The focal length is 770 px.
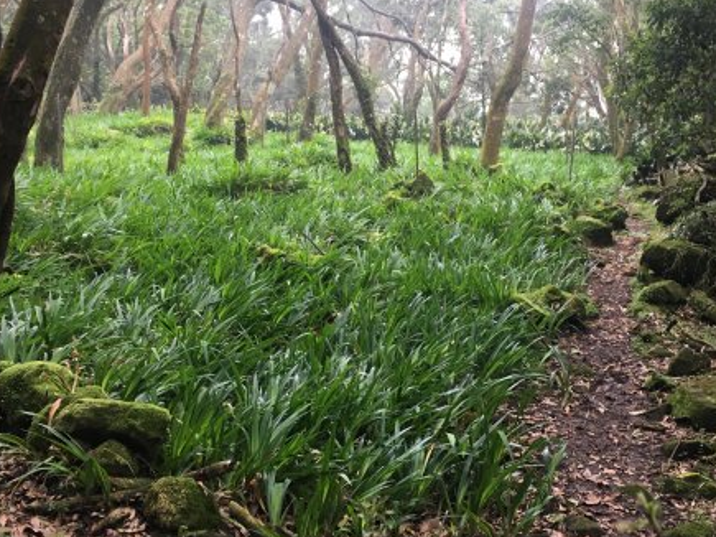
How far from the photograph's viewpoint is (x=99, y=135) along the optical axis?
48.9ft

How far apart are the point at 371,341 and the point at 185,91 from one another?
253 inches

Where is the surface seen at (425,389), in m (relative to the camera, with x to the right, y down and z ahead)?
(0.35, 0.63, 3.99)

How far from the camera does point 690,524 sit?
127 inches

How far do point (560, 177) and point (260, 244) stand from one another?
23.8ft

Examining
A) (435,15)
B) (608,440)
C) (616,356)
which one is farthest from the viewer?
(435,15)

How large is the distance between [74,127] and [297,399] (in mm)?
13829

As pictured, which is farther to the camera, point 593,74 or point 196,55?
point 593,74

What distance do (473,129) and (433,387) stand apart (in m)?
18.6

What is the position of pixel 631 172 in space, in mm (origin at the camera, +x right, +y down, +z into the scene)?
(4975, -1754, 13757)

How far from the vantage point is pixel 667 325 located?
19.0 ft

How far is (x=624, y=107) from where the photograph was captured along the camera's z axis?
1058cm

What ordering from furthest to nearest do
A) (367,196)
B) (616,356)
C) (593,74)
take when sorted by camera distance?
(593,74) > (367,196) > (616,356)

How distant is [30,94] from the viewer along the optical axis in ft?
6.81

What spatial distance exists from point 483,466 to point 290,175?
6299 millimetres

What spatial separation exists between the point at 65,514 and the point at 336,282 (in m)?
2.71

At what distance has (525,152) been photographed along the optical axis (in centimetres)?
1842

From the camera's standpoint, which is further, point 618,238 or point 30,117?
point 618,238

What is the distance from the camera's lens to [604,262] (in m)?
7.69

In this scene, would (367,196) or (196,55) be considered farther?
(196,55)

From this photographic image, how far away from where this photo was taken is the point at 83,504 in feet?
9.61

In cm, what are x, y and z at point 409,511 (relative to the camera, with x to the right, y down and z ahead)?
(21, 100, 319)

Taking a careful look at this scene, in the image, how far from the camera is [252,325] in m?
4.51
